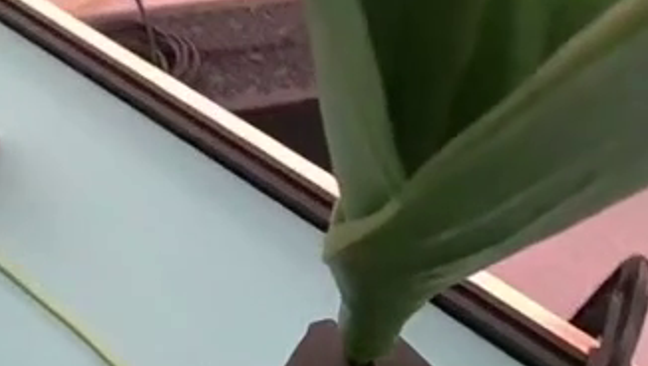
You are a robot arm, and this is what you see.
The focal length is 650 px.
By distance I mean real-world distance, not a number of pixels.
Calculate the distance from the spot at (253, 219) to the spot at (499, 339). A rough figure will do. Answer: 169 millimetres.
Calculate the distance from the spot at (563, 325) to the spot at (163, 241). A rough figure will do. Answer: 248 millimetres.
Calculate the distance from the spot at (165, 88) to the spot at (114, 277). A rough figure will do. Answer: 154 millimetres.
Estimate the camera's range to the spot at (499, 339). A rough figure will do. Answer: 372 millimetres.
